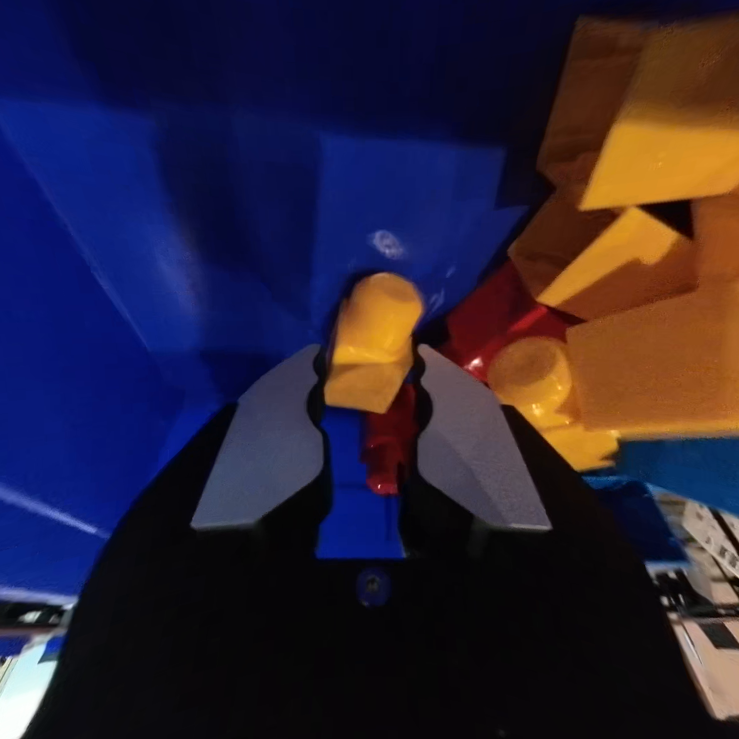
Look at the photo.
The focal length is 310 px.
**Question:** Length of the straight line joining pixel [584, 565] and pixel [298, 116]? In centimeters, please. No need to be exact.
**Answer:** 13

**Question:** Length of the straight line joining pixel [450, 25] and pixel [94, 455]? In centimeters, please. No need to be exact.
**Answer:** 19

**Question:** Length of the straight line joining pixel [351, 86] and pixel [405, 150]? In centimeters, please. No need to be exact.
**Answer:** 2

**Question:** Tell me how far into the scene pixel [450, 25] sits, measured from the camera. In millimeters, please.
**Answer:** 76

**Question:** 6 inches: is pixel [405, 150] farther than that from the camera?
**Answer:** Nope.

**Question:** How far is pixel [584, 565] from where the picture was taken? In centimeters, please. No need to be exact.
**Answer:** 6

